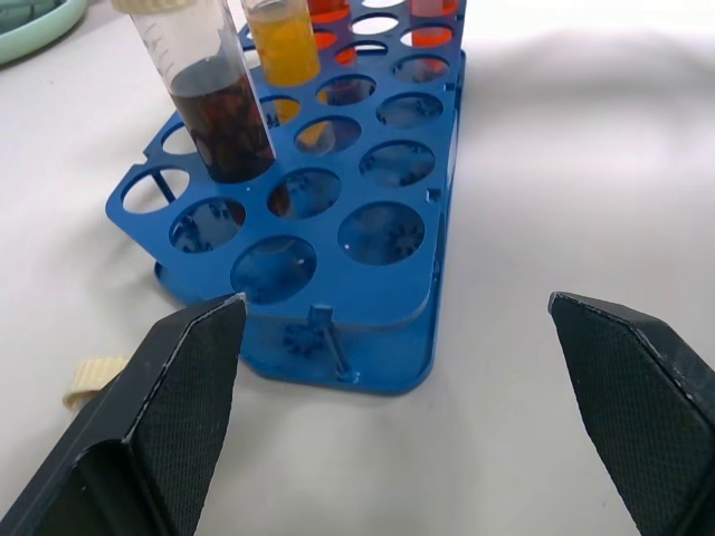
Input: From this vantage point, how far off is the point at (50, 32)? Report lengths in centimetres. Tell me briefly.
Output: Roughly 40 centimetres from the viewpoint.
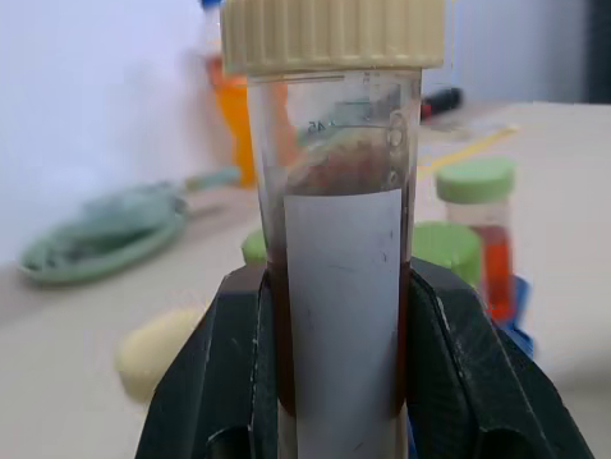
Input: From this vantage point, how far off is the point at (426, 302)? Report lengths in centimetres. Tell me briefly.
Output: Roughly 8 centimetres from the viewpoint.
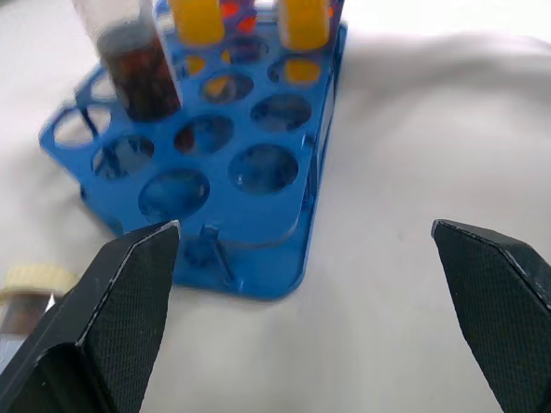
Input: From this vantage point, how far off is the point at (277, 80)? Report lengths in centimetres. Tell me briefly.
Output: Roughly 20 centimetres from the viewpoint.
